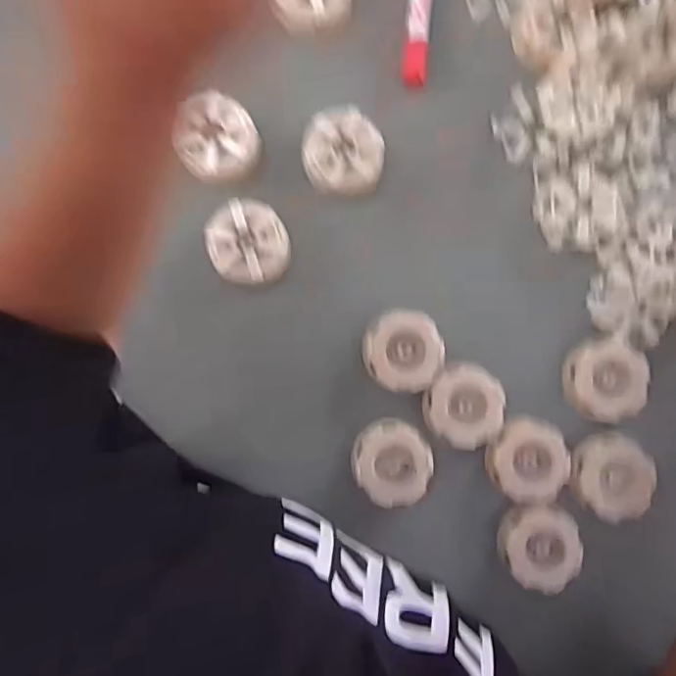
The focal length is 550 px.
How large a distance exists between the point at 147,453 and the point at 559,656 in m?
0.352

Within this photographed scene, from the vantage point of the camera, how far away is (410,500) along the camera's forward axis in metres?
0.430

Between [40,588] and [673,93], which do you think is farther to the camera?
[673,93]

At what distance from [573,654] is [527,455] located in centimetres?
15.7

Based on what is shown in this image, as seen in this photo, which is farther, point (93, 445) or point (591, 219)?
point (591, 219)

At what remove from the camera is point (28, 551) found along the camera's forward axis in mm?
270

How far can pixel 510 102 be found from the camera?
449mm

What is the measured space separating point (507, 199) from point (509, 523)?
0.264 meters

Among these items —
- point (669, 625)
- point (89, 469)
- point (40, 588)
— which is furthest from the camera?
point (669, 625)

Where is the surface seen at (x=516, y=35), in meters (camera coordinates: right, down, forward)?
(0.146, -0.247, 0.451)

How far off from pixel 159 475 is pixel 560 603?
332 millimetres

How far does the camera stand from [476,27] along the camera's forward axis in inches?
17.91

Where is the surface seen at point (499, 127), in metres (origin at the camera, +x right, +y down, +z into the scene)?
(0.132, -0.173, 0.453)

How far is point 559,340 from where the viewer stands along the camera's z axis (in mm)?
457

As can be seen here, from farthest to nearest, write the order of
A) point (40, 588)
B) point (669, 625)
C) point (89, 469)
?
point (669, 625)
point (89, 469)
point (40, 588)

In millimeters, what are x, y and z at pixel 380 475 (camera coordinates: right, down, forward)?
(33, 108, 431)

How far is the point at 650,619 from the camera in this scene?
42.9 cm

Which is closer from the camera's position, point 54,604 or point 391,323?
point 54,604

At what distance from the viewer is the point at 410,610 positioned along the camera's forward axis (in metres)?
0.336

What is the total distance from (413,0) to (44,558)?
0.470m

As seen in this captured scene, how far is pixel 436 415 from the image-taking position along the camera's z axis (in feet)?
1.425

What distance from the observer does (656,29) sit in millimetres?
438

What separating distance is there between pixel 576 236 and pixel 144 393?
1.194 feet
